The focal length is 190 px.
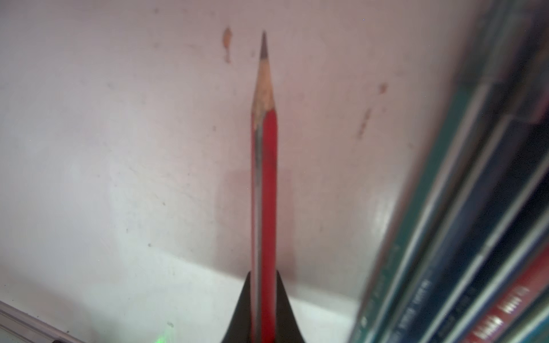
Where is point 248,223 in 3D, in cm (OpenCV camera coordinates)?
(-0.9, 2.3, 9.2)

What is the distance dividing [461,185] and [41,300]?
0.32 meters

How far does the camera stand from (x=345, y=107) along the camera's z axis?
67 mm

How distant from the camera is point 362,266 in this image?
0.08 m

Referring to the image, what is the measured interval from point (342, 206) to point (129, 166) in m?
0.11

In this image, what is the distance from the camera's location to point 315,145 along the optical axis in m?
0.07

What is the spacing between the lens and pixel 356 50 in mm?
62

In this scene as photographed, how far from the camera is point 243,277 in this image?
0.10 meters

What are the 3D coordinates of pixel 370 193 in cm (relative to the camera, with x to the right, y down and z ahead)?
(4.0, 0.8, 7.3)

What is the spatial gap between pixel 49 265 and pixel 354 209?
0.754 ft

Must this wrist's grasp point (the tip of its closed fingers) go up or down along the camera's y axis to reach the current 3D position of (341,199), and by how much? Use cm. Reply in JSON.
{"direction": "up", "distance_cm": 4.0}

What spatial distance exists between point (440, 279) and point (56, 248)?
0.23m

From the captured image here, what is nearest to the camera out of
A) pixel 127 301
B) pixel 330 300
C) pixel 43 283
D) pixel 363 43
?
pixel 363 43

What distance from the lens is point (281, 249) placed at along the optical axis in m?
0.09

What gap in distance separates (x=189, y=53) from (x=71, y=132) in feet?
0.28

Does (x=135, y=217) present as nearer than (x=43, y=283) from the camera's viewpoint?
Yes

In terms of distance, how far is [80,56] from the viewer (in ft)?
0.29

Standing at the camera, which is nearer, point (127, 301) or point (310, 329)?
point (310, 329)

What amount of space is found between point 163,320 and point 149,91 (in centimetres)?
14.1

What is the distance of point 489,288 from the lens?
6.9 cm

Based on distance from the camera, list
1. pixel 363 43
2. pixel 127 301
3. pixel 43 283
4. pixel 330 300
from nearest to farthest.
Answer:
pixel 363 43 < pixel 330 300 < pixel 127 301 < pixel 43 283

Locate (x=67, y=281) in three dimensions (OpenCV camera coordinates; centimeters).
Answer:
(-16.0, 8.3, 15.4)

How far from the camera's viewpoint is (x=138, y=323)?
0.14m

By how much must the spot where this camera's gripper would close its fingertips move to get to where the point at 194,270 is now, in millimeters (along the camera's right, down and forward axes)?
(-42, 3, 16)

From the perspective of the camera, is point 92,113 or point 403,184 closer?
point 403,184

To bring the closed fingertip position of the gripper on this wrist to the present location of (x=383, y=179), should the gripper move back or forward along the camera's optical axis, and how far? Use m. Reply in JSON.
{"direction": "back", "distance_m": 0.024}

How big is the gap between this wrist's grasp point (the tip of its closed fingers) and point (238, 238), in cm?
2.4
